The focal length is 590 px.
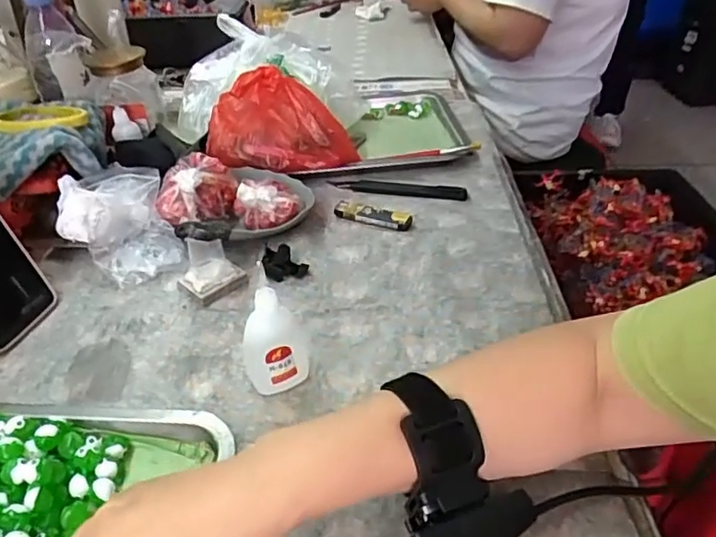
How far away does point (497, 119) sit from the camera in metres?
1.11

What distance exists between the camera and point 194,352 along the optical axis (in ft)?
1.48

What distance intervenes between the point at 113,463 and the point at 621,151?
6.932ft

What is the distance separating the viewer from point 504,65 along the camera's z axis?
1082 mm

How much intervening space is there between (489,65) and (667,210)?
0.40m

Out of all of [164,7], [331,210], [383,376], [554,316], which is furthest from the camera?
[164,7]

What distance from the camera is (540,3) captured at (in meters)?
0.98

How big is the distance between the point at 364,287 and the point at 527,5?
27.44 inches

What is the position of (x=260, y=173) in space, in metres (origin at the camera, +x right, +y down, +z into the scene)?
(-0.105, -0.103, 0.629)

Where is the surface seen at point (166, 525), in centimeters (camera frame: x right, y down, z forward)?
(-8.3, 11.1, 24.9)

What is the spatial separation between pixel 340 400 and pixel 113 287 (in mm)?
247

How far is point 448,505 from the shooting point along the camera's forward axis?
29.3 centimetres

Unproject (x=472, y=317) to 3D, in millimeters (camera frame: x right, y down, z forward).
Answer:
(89, 39, 470)

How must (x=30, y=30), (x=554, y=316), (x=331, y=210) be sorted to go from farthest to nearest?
(x=30, y=30) → (x=331, y=210) → (x=554, y=316)

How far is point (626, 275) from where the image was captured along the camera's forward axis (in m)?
0.85

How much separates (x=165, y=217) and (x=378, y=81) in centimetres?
48.9

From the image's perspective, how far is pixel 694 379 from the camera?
0.918 ft

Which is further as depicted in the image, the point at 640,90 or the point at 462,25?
the point at 640,90

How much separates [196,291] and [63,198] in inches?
6.69

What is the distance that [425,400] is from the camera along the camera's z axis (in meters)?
0.30

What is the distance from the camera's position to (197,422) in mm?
374

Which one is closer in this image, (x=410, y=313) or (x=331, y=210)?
(x=410, y=313)
